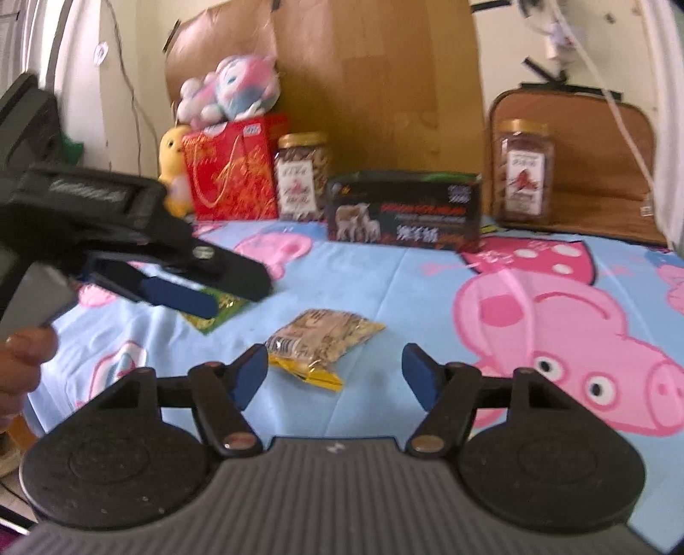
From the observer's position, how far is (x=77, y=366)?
0.216 meters

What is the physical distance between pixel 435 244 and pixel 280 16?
58.1 cm

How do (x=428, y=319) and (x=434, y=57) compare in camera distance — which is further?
(x=434, y=57)

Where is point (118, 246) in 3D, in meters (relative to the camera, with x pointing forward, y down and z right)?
(0.104, -0.011, -0.083)

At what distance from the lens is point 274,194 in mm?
558

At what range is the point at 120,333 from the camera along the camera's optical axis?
0.263 m

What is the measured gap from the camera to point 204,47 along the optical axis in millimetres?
584

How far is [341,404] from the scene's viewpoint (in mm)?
180

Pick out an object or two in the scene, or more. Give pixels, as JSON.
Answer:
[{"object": "seemingly green packet", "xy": [217, 313]}]

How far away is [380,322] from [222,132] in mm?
478

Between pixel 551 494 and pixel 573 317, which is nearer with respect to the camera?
pixel 551 494

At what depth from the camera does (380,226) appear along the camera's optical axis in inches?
15.28

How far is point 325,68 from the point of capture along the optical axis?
540mm

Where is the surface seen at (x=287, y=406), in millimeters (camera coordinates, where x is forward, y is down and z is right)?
(181, 81, -27)

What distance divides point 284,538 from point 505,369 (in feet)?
0.636

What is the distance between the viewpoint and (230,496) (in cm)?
4.1

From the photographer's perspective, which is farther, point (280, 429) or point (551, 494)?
point (280, 429)

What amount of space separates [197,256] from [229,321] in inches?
6.54
